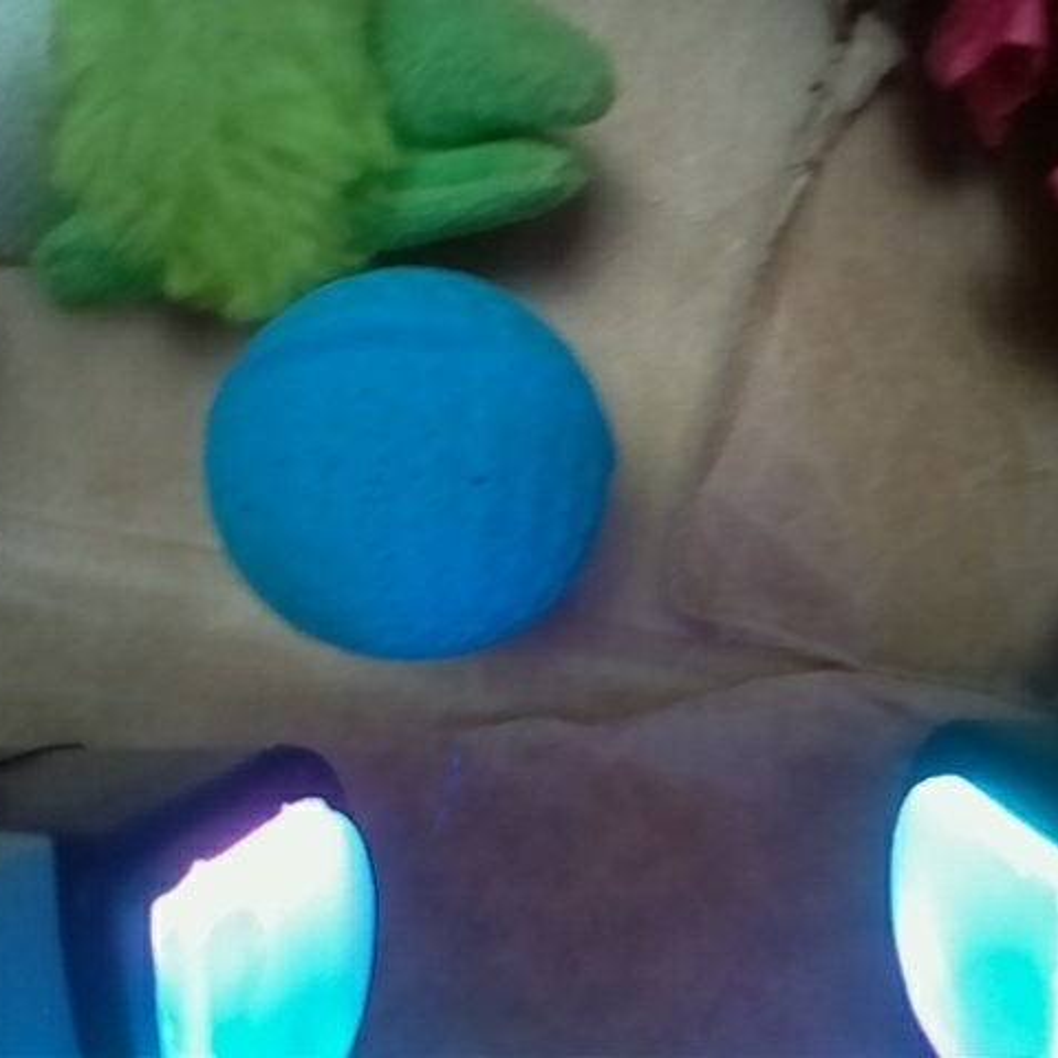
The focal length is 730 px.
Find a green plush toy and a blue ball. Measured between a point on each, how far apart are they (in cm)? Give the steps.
Green plush toy: at (263, 135), depth ≈ 6.2 cm
Blue ball: at (408, 463), depth ≈ 6.5 cm
Difference across the image ≈ 3.2 cm
Depth difference = 6.5 − 6.2 = 0.3 cm
Total distance = √(difference across the image² + depth difference²) = √(3.2² + 0.3²) = 3.2 cm
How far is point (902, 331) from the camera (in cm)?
8.7
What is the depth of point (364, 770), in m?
0.101
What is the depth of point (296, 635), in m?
0.101
